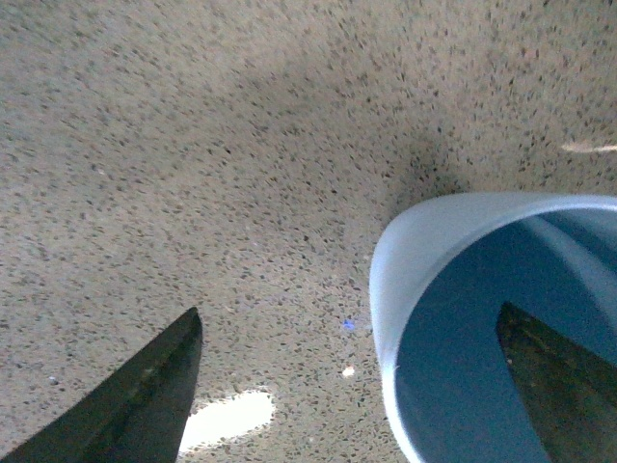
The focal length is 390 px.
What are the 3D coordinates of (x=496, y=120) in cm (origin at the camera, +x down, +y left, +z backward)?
(-5.2, -8.4, -17.0)

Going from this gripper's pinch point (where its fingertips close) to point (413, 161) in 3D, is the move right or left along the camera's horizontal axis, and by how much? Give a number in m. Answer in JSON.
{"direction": "right", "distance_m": 0.039}

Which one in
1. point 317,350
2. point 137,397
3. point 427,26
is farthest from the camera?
point 317,350

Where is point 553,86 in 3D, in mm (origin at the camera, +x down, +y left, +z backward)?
(-67, -108, -168)

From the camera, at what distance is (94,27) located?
173 mm

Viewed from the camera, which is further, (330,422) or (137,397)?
(330,422)

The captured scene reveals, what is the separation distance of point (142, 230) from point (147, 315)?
43mm

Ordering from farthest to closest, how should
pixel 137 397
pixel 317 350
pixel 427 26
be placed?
pixel 317 350 > pixel 427 26 > pixel 137 397

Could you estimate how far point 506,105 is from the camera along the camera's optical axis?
169 millimetres

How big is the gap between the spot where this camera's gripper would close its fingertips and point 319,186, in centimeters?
9.0

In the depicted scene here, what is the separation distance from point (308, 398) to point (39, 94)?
0.195 metres

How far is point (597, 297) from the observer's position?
0.385 feet

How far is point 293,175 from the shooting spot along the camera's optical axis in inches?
7.05

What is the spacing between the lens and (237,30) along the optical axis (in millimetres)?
171

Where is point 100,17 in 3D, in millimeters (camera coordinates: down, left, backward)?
(-99, 94, -172)

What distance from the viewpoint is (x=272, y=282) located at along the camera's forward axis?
7.37 inches

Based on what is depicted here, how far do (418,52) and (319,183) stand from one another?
7.3cm

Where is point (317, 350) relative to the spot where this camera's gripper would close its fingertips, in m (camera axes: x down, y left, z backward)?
(0.035, 0.004, -0.088)

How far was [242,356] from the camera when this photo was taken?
194 millimetres

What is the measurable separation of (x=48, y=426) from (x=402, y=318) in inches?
2.52

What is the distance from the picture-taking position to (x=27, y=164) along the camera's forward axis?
0.182 m

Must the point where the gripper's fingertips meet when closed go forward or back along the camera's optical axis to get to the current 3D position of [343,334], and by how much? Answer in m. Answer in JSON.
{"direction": "forward", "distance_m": 0.086}

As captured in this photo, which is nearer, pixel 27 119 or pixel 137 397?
pixel 137 397

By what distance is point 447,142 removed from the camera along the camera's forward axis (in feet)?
0.568

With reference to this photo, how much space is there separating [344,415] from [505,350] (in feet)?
0.391

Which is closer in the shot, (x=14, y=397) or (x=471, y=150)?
(x=471, y=150)
